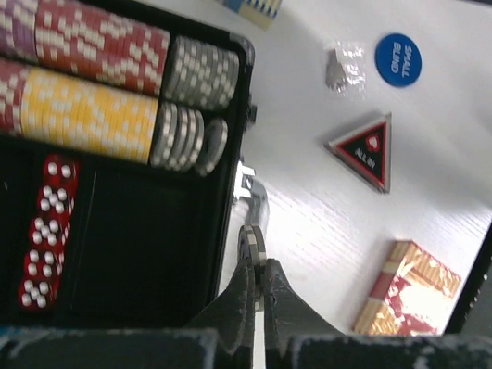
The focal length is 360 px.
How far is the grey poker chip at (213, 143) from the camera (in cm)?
23.0
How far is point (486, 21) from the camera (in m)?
0.37
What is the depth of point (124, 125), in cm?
20.4
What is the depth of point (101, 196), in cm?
23.2
